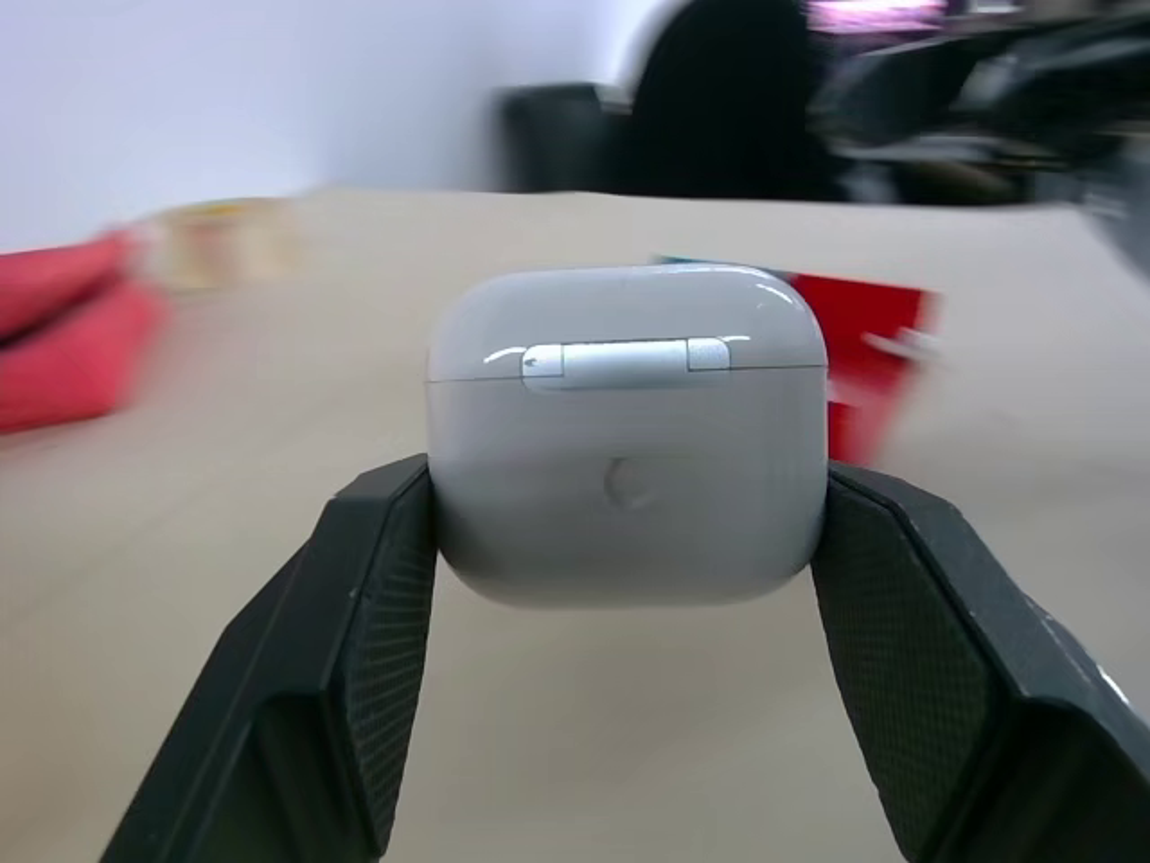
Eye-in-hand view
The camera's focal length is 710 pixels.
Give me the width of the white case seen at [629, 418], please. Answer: approximately 4.9 cm
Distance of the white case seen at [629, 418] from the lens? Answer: approximately 8.5 cm
